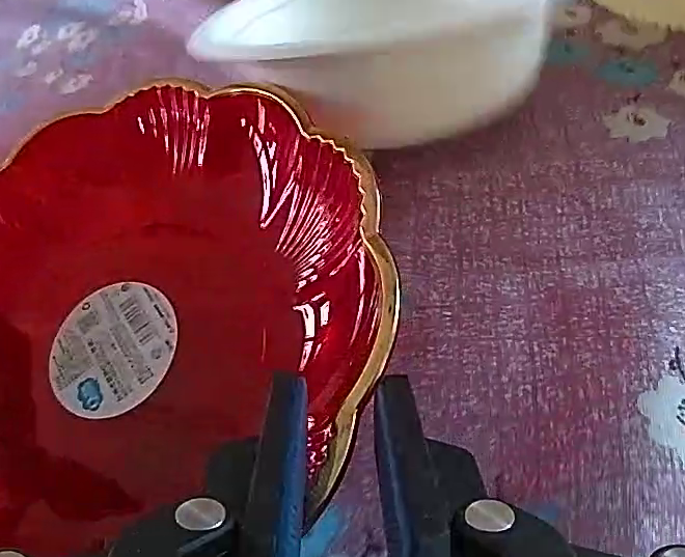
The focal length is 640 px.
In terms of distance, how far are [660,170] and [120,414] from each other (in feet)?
0.57

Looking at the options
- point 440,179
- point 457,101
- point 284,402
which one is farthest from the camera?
point 440,179

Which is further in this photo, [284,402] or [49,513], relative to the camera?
[49,513]

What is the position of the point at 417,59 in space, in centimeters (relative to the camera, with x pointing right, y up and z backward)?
(2.0, 5.8, -16.3)

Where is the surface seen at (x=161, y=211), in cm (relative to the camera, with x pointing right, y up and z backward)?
(-5.6, 2.0, -19.2)

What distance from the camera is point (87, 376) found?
6.79 inches

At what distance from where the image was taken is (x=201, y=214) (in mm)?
188

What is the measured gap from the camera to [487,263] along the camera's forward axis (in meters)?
0.18

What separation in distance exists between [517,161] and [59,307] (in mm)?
153

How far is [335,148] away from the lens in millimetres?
157

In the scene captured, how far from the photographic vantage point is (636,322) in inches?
5.96

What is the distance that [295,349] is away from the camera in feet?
0.53

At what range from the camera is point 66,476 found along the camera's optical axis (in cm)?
15.9

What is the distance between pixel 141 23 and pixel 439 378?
307 millimetres

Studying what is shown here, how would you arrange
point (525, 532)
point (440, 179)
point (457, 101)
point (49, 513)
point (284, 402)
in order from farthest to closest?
point (440, 179) > point (457, 101) > point (49, 513) > point (284, 402) > point (525, 532)

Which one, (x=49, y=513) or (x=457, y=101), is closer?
(x=49, y=513)

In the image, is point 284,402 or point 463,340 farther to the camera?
point 463,340

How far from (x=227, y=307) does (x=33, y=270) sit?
7.2 cm

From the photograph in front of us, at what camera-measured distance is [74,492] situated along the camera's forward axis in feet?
0.51

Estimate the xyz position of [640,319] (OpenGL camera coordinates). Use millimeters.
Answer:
(76, -12, -151)

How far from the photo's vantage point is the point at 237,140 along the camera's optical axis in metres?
0.18

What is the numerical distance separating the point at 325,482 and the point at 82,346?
9.6 cm

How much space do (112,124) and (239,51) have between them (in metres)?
0.05
